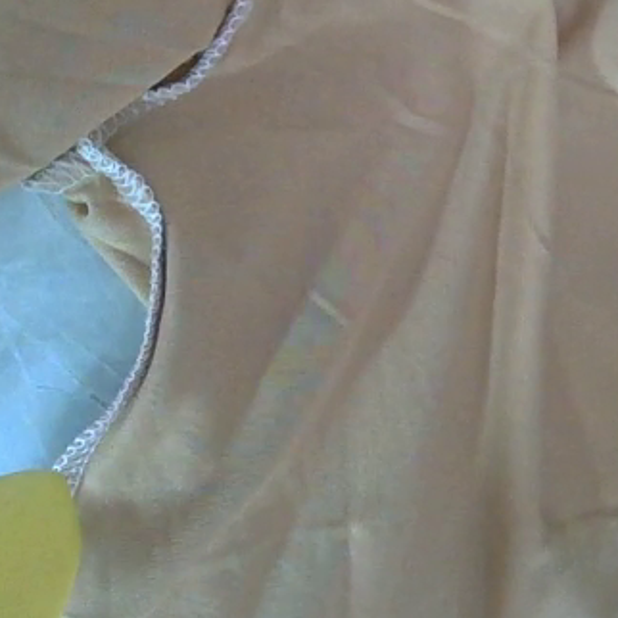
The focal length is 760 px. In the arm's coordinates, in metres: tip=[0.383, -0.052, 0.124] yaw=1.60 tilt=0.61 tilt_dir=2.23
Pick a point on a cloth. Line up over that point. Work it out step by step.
Cloth: pixel (595, 58)
Where the gripper would land: (212, 331)
Error right in the image: about 0.114 m
Error up in the image: about 0.069 m
Image right, in the arm's axes = (cos(yaw), sin(yaw)) = (cos(1.60), sin(1.60)) = (-0.029, 1.000)
Image up, in the arm's axes = (-sin(yaw), cos(yaw)) = (-1.000, -0.029)
Move = error right * image right + error up * image up = 0.114 * (-0.029, 1.000) + 0.069 * (-1.000, -0.029) = (-0.072, 0.112) m
New position = tip + move = (0.383, -0.052) + (-0.072, 0.112) = (0.311, 0.060) m
Length of the move = sqrt((-0.072)^2 + 0.112^2) = 0.133 m
Already lined up (within 0.02 m)? 0.133 >= 0.02, so no
